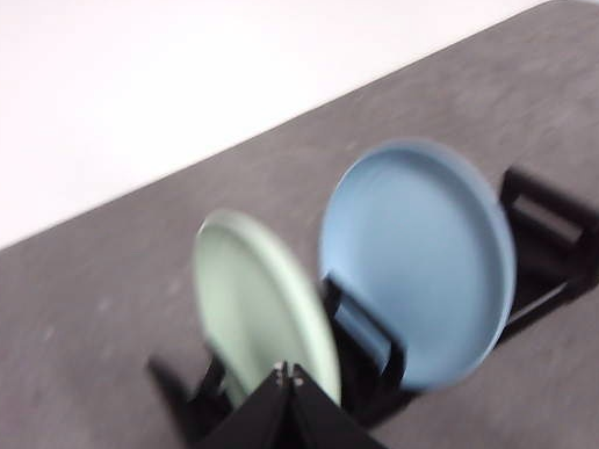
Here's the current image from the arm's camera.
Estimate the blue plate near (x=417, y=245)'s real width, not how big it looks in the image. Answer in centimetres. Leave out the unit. 18.2
